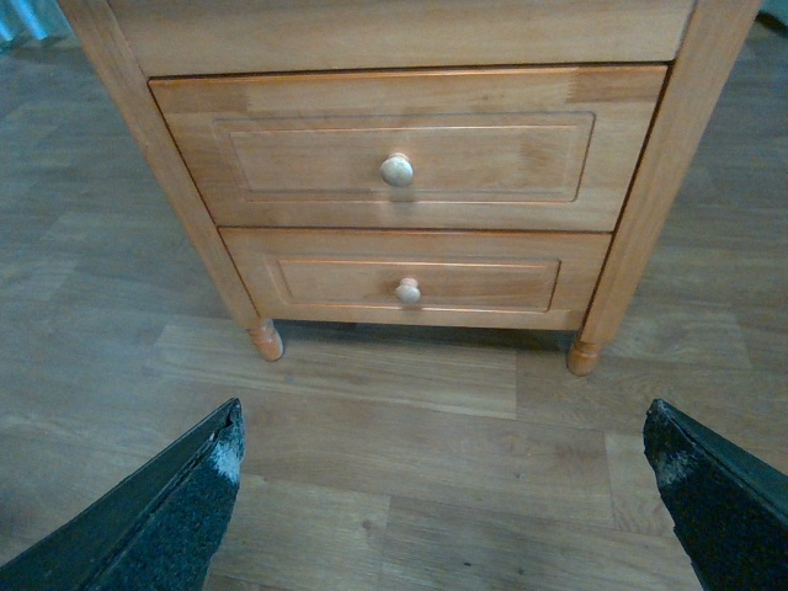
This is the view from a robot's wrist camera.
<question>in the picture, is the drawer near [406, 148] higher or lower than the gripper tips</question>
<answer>higher</answer>
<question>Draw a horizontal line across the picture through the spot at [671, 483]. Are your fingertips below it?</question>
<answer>no</answer>
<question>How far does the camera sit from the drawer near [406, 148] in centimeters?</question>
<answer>38.6 cm</answer>
